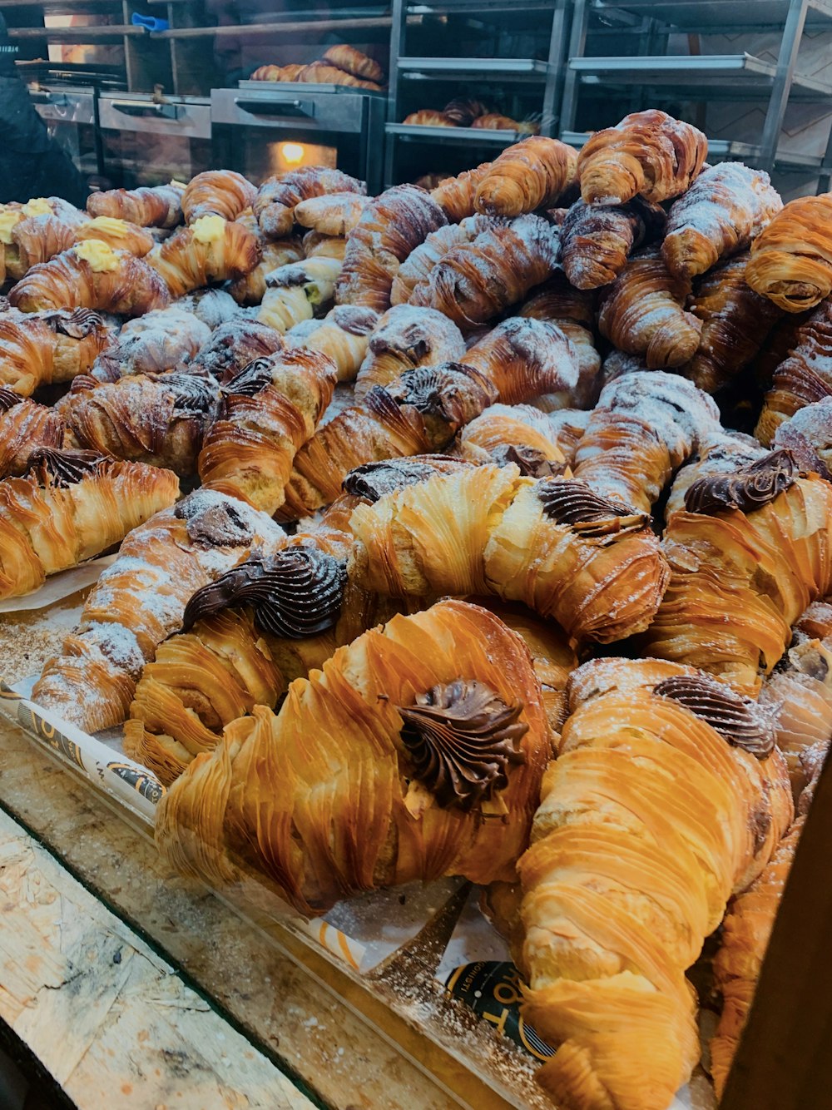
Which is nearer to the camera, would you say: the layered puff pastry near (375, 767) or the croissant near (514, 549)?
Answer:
the layered puff pastry
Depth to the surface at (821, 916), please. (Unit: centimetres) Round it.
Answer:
21 cm
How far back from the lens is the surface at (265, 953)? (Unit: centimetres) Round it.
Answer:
34 cm
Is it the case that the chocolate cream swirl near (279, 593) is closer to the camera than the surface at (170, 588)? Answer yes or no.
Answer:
yes
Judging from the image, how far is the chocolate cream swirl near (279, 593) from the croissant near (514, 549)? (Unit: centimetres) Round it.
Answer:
10 cm
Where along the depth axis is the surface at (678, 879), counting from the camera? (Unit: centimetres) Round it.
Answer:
31 cm
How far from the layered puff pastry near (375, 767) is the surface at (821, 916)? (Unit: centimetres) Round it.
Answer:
16 cm
